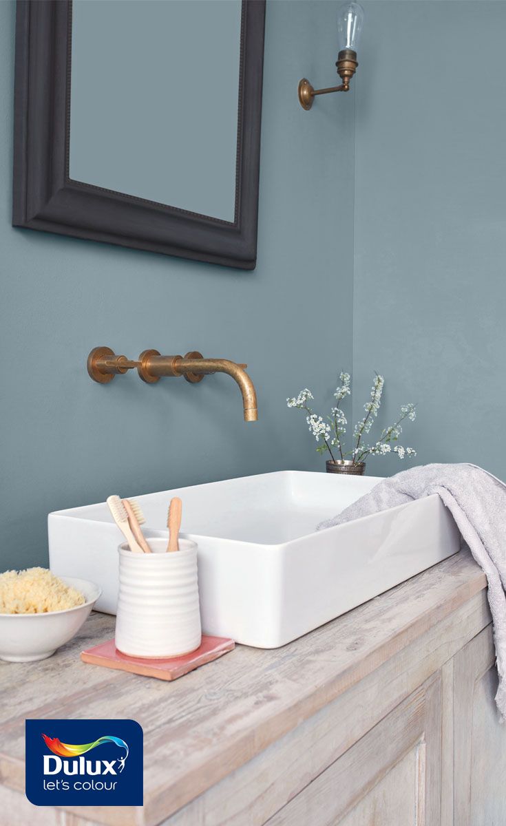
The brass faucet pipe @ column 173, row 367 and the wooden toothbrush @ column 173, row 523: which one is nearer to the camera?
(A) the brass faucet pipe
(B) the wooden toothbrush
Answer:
B
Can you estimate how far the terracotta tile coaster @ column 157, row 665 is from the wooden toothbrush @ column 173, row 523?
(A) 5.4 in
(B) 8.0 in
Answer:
A
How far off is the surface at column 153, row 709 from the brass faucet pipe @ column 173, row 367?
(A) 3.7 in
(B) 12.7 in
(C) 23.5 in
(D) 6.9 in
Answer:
C
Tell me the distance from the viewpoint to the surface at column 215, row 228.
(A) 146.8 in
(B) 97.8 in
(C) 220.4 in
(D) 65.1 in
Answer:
D
